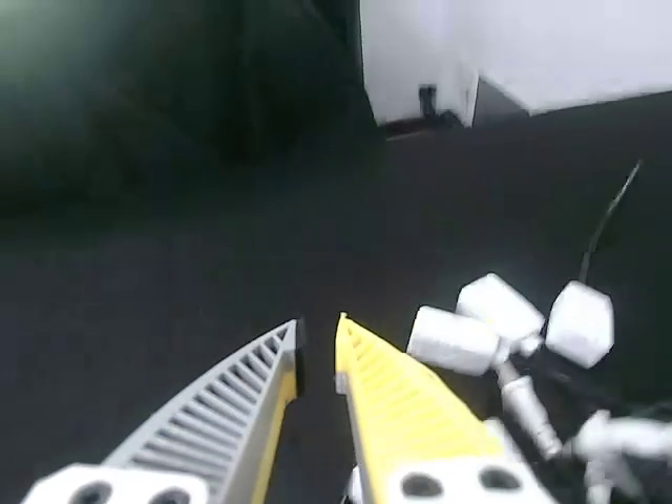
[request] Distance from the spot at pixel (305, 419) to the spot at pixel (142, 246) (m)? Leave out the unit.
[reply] 0.204
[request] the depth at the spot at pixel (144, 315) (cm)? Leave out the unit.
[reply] 33.6
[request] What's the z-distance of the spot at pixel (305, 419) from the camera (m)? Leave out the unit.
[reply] 0.269
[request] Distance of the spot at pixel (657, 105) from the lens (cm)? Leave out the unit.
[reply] 42.2
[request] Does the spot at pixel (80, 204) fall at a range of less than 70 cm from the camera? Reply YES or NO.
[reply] YES
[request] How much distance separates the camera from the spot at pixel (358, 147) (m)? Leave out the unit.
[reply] 0.437
